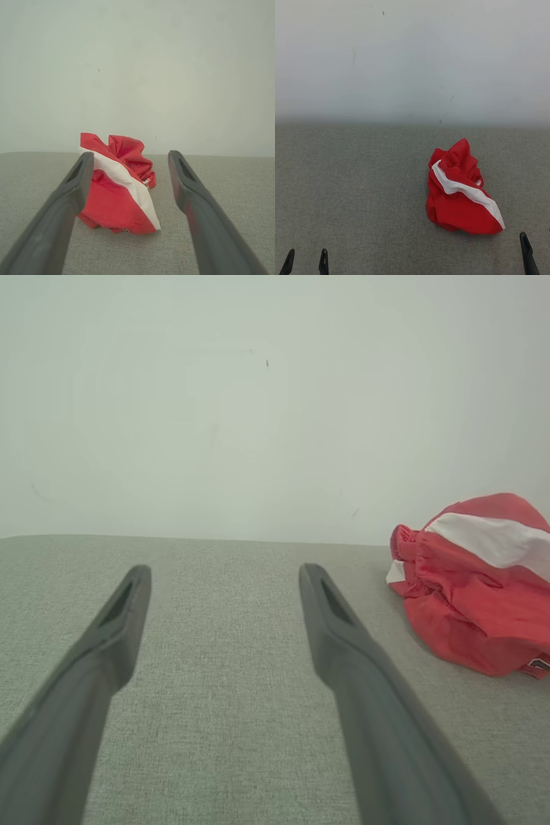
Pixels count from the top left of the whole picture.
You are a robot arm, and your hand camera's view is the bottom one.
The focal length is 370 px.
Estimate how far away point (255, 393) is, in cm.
60.0
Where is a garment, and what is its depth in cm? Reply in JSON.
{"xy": [503, 588], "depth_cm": 28.1}
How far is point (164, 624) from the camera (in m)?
0.328
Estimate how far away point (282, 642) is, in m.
0.309
